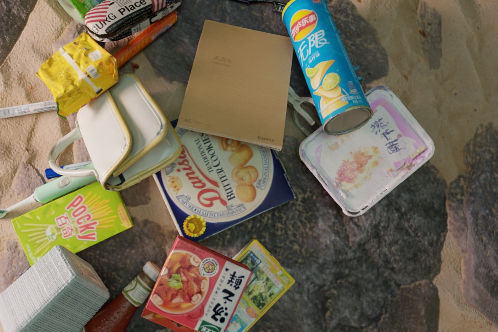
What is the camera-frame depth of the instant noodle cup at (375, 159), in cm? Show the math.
Edge pixels: (322, 186), (411, 114)
Actual size parallel to the image plane ≈ 17.4 cm
Apparent size = √((411 − 322)² + (186 − 114)²) = 114 px
Focal length ≈ 420 px
Distance from the camera = focal length × actual size ÷ apparent size = 420 × 17.4 ÷ 114 = 64.1 cm
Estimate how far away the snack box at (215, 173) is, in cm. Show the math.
Edge pixels: (163, 200), (273, 150)
Actual size parallel to the image plane ≈ 18.2 cm
Apparent size = √((273 − 163)² + (200 − 150)²) = 121 px
Distance from the camera = focal length × actual size ÷ apparent size = 420 × 18.2 ÷ 121 = 63.2 cm
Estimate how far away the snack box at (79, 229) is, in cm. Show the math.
Edge pixels: (22, 246), (123, 201)
Actual size parallel to the image plane ≈ 16.4 cm
Apparent size = √((123 − 22)² + (246 − 201)²) = 111 px
Distance from the camera = focal length × actual size ÷ apparent size = 420 × 16.4 ÷ 111 = 62.1 cm
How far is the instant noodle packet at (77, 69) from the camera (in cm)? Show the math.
Edge pixels: (53, 98), (112, 55)
Actual size parallel to the image plane ≈ 10.6 cm
Apparent size = √((112 − 53)² + (98 − 55)²) = 73 px
Distance from the camera = focal length × actual size ÷ apparent size = 420 × 10.6 ÷ 73 = 61.0 cm
